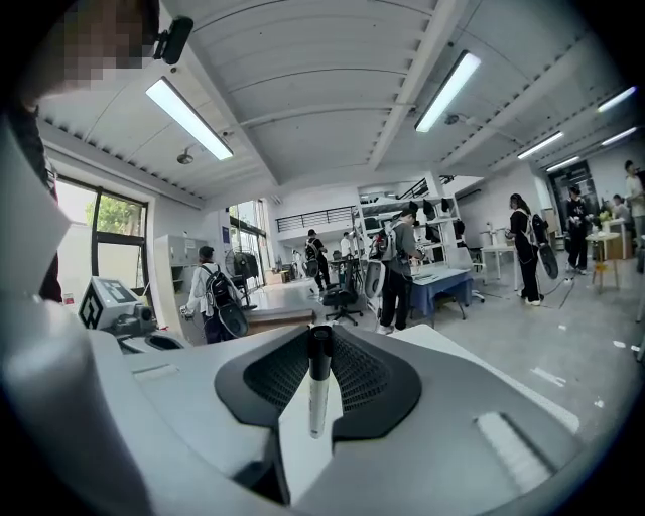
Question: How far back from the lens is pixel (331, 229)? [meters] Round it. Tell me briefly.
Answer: From the viewpoint of this photo, pixel (331, 229) is 5.1 m away.

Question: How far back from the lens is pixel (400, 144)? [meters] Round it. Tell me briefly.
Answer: From the viewpoint of this photo, pixel (400, 144) is 2.2 m away.

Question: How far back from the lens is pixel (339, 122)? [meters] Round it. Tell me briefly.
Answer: From the viewpoint of this photo, pixel (339, 122) is 1.7 m away.

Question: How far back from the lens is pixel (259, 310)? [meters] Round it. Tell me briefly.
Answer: From the viewpoint of this photo, pixel (259, 310) is 3.0 m away.

